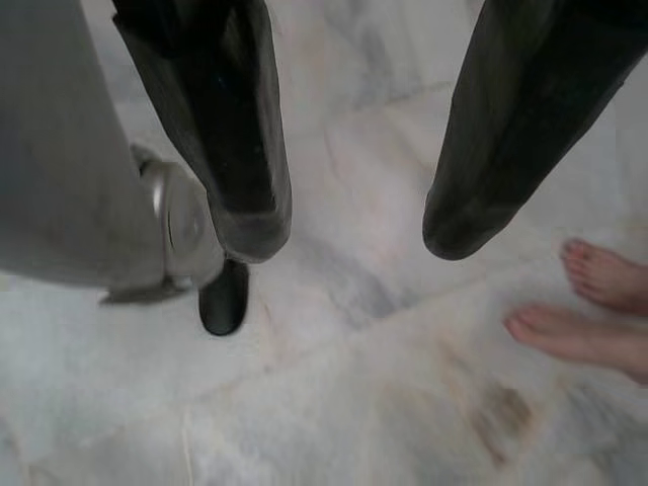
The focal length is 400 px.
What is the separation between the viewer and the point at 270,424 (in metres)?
0.568

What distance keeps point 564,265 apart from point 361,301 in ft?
1.127

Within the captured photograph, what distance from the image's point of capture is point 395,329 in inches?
23.71

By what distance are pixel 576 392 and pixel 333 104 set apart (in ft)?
1.946

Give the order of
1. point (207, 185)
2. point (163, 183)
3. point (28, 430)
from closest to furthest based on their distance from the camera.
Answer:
point (207, 185), point (163, 183), point (28, 430)

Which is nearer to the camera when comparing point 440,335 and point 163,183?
point 163,183

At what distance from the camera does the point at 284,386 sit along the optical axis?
57.6cm

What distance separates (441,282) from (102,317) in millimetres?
499

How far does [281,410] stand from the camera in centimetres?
57.1

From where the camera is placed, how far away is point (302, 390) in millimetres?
577

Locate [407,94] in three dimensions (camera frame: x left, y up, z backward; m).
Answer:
(-0.133, 0.248, -0.653)

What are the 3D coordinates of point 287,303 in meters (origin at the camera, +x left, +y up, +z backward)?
(0.057, -0.084, -0.591)

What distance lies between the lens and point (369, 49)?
2.156ft

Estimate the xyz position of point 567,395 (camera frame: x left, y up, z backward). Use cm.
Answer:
(-37.7, -23.3, -61.9)

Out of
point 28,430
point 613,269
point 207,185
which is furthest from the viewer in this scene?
point 613,269

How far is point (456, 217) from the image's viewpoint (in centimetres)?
8.4

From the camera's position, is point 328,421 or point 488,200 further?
point 328,421

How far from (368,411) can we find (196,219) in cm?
43.1

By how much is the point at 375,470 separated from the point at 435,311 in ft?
0.809

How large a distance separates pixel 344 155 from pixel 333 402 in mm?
372

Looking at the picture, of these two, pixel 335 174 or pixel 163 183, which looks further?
pixel 335 174

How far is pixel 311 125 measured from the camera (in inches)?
24.78

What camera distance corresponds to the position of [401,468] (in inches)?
22.73
